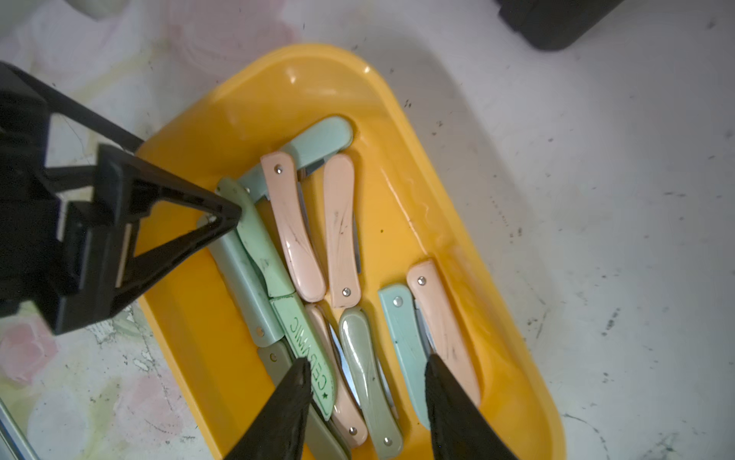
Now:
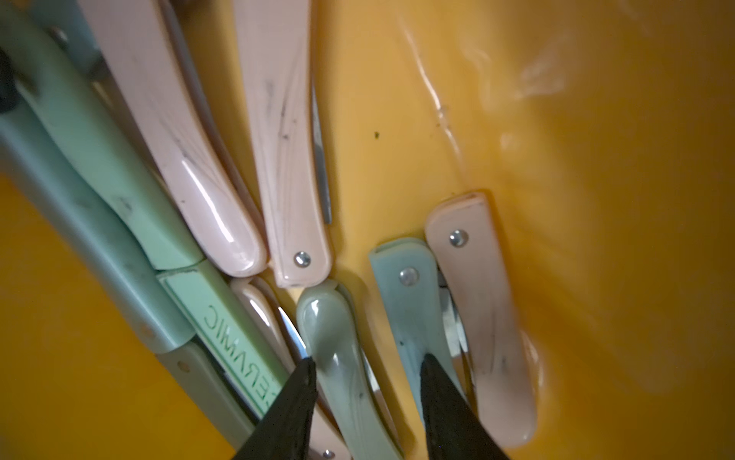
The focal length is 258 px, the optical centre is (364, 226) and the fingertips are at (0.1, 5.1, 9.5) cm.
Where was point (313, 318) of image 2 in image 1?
[349, 326]
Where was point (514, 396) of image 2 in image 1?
[463, 373]
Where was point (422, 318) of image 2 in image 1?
[406, 326]
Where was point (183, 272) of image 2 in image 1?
[285, 297]
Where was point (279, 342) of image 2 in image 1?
[328, 342]
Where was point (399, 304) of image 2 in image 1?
[393, 318]
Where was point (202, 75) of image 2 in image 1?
[304, 204]
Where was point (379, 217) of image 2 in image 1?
[382, 271]
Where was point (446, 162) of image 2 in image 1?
[414, 244]
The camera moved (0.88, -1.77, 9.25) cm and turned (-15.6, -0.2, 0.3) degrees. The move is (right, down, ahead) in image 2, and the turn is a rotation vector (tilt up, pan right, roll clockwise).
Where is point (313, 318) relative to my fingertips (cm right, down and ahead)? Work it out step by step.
Match in image 1: (349, 326)
Lens distortion: small
With the camera's turn undone = (349, 326) rotated by (15.6, 0.2, -0.3) degrees = (351, 251)
Shift in y = 251 − 318 = -67 px
Pixels from centre = 251 − 226 = 25 px
Depth = (focal length × move down − pixels from centre × move ahead) ÷ shift = (258 × (-1.77) − 25 × 9.25) ÷ (-67) = (-456.66 − 231.25) ÷ (-67) = -687.91 ÷ (-67) = 10.3 cm
Right of the camera ≈ -2.0 cm
Down from the camera ≈ 3.5 cm
Offset = (right, down, depth) − fingertips = (-2.0, 3.5, 10.3) − (0.1, 5.1, 9.5) = (-2.1, -1.6, 0.8) cm
Would the fingertips close on that exact spot? maybe
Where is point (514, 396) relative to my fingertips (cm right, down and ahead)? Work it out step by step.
Match in image 1: (463, 373)
Lens distortion: small
With the camera's turn undone = (463, 373) rotated by (15.6, 0.2, -0.3) degrees = (454, 290)
Shift in y = 290 − 396 = -106 px
Pixels from centre = 290 − 226 = 64 px
Depth = (focal length × move down − pixels from centre × move ahead) ÷ shift = (258 × (-1.77) − 64 × 9.25) ÷ (-106) = (-456.66 − 592) ÷ (-106) = -1048.66 ÷ (-106) = 9.9 cm
Right of the camera ≈ 5.8 cm
Down from the camera ≈ 6.1 cm
Offset = (right, down, depth) − fingertips = (5.8, 6.1, 9.9) − (0.1, 5.1, 9.5) = (5.7, 1.0, 0.4) cm
Would the fingertips close on that exact spot? no
